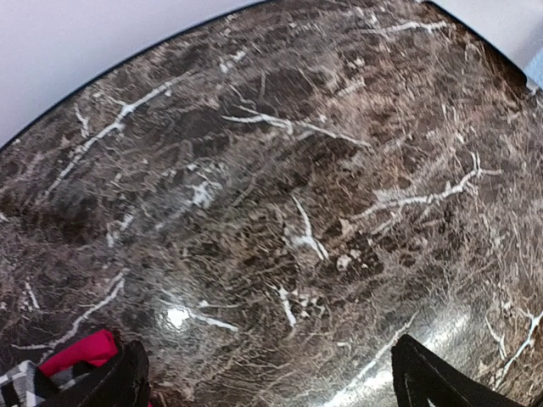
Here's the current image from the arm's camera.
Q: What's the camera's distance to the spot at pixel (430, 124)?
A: 31.2 centimetres
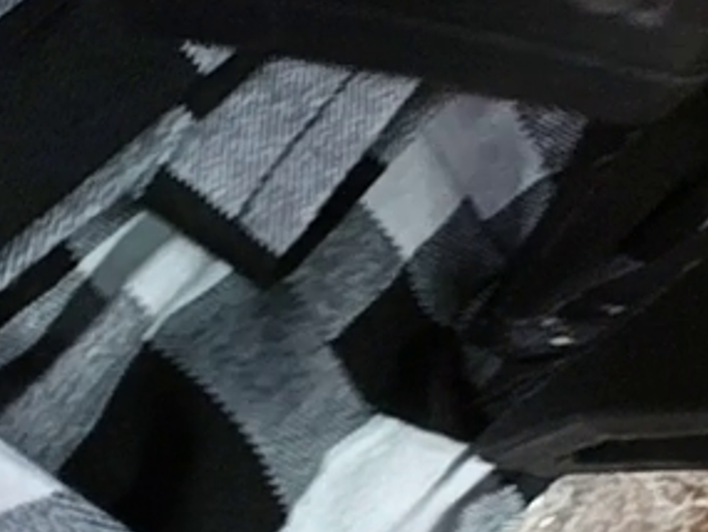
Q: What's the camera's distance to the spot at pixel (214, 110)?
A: 11.8 centimetres
